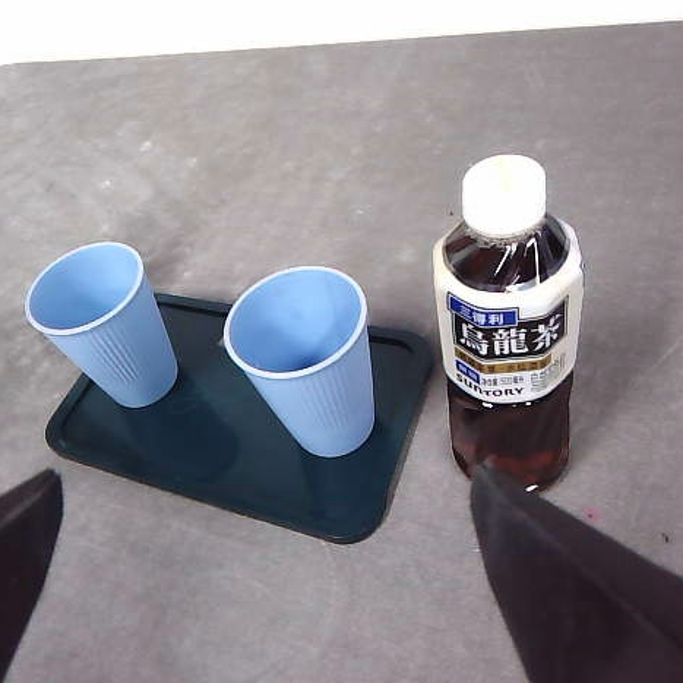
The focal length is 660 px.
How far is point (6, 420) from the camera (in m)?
0.53
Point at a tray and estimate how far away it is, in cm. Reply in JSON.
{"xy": [211, 445], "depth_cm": 45.7}
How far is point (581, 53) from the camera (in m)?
0.63
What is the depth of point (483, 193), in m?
0.26
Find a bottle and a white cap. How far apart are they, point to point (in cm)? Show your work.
Bottle: at (509, 265), depth ≈ 26.0 cm
White cap: at (506, 186), depth ≈ 25.1 cm
Gap across the image ≈ 2.9 cm
Depth gap = 26.0 - 25.1 = 0.9 cm
Total distance = √(gap across the image² + depth gap²) = √(2.9² + 0.9²) = 3.0 cm
